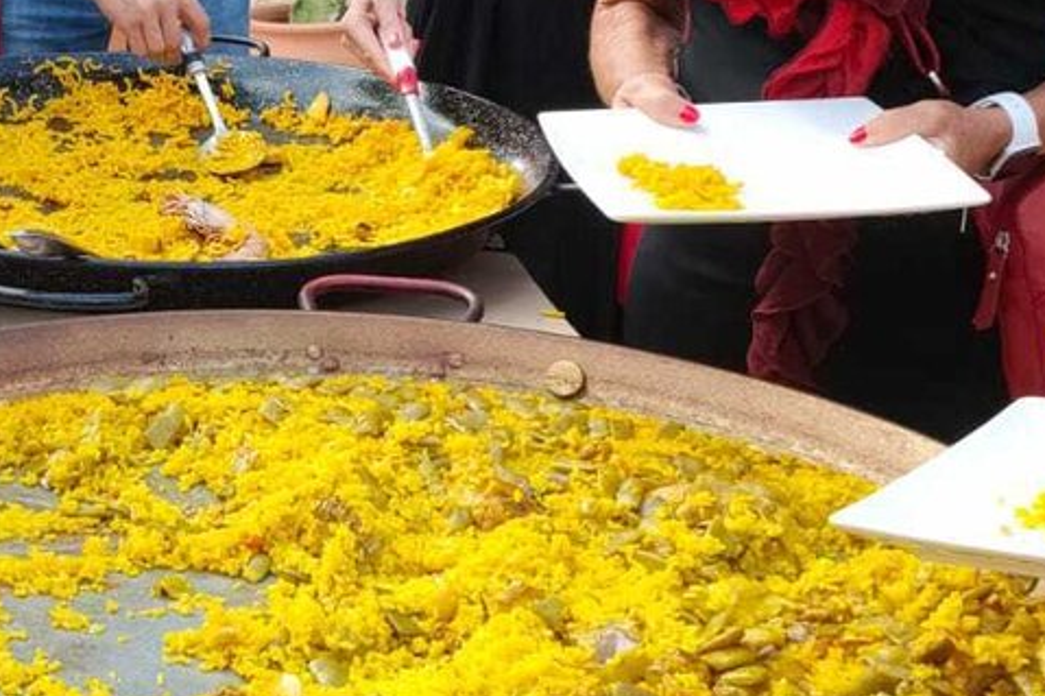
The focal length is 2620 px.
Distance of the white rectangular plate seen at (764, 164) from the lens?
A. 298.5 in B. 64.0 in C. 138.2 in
B

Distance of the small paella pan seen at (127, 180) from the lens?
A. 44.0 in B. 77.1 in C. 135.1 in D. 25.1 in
B

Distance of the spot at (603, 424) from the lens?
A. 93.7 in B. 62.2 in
B

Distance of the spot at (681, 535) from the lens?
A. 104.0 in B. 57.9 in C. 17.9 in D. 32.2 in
B

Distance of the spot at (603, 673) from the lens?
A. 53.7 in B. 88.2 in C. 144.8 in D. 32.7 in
A

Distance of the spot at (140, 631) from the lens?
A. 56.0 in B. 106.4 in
A

